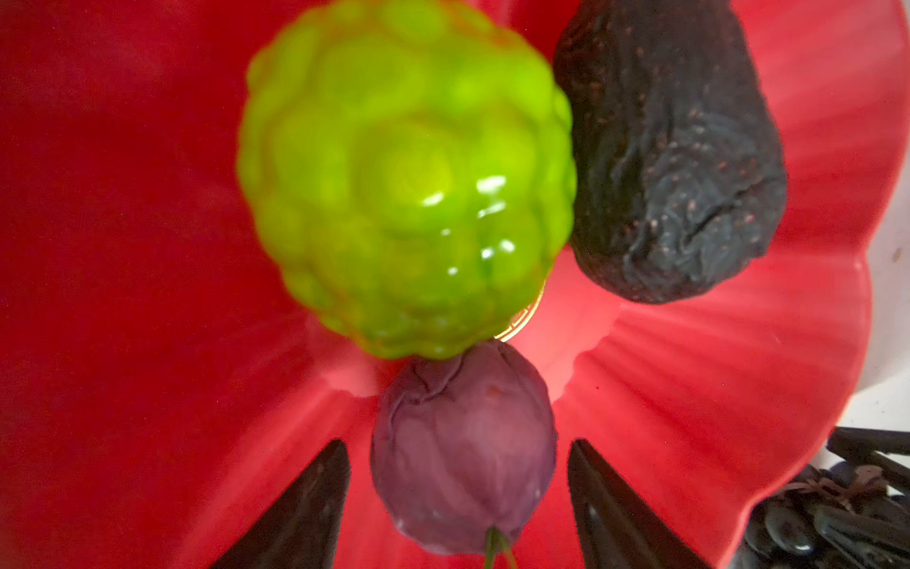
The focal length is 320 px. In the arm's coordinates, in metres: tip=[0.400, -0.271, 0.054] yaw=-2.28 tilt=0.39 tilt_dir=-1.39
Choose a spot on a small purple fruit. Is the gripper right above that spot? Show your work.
Small purple fruit: at (462, 453)
Spot straight below the gripper: (455, 460)
Offset right in the image ≈ -0.001 m
Offset up in the image ≈ 0.011 m
Image right, in the arm's axes = (cos(yaw), sin(yaw)) = (cos(-2.28), sin(-2.28)) = (-0.651, -0.759)
Image up, in the arm's axes = (-sin(yaw), cos(yaw)) = (0.759, -0.651)
Move = offset right · image right + offset up · image up = -0.001 · (-0.651, -0.759) + 0.011 · (0.759, -0.651) = (0.009, -0.006) m
Target = tip + move = (0.400, -0.271) + (0.009, -0.006) = (0.409, -0.277) m
Distance to move = √(0.009² + (-0.006)²) = 0.011 m
Lined up (within 0.02 m)? 0.011 < 0.02, so yes
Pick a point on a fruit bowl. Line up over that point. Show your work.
Fruit bowl: at (181, 388)
Spot straight below the gripper: (455, 460)
Offset right in the image ≈ -0.075 m
Offset up in the image ≈ 0.024 m
Image right, in the arm's axes = (cos(yaw), sin(yaw)) = (cos(-2.28), sin(-2.28)) = (-0.651, -0.759)
Image up, in the arm's axes = (-sin(yaw), cos(yaw)) = (0.759, -0.651)
Move = offset right · image right + offset up · image up = -0.075 · (-0.651, -0.759) + 0.024 · (0.759, -0.651) = (0.067, 0.041) m
Target = tip + move = (0.400, -0.271) + (0.067, 0.041) = (0.467, -0.230) m
Distance to move = √(0.067² + 0.041²) = 0.079 m
Lined up before the move (within 0.02 m)? 0.079 ≥ 0.02, so no
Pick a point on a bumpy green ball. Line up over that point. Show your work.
Bumpy green ball: at (405, 167)
Spot straight below the gripper: (455, 460)
Offset right in the image ≈ -0.016 m
Offset up in the image ≈ 0.073 m
Image right, in the arm's axes = (cos(yaw), sin(yaw)) = (cos(-2.28), sin(-2.28)) = (-0.651, -0.759)
Image up, in the arm's axes = (-sin(yaw), cos(yaw)) = (0.759, -0.651)
Move = offset right · image right + offset up · image up = -0.016 · (-0.651, -0.759) + 0.073 · (0.759, -0.651) = (0.066, -0.035) m
Target = tip + move = (0.400, -0.271) + (0.066, -0.035) = (0.466, -0.306) m
Distance to move = √(0.066² + (-0.035)²) = 0.075 m
Lined up before the move (within 0.02 m)? 0.075 ≥ 0.02, so no
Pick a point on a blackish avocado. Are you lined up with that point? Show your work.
Blackish avocado: at (680, 202)
Spot straight below the gripper: (455, 460)
Offset right in the image ≈ 0.052 m
Offset up in the image ≈ 0.070 m
Image right, in the arm's axes = (cos(yaw), sin(yaw)) = (cos(-2.28), sin(-2.28)) = (-0.651, -0.759)
Image up, in the arm's axes = (-sin(yaw), cos(yaw)) = (0.759, -0.651)
Move = offset right · image right + offset up · image up = 0.052 · (-0.651, -0.759) + 0.070 · (0.759, -0.651) = (0.019, -0.085) m
Target = tip + move = (0.400, -0.271) + (0.019, -0.085) = (0.419, -0.356) m
Distance to move = √(0.019² + (-0.085)²) = 0.087 m
Lined up (within 0.02 m)? 0.087 ≥ 0.02, so no
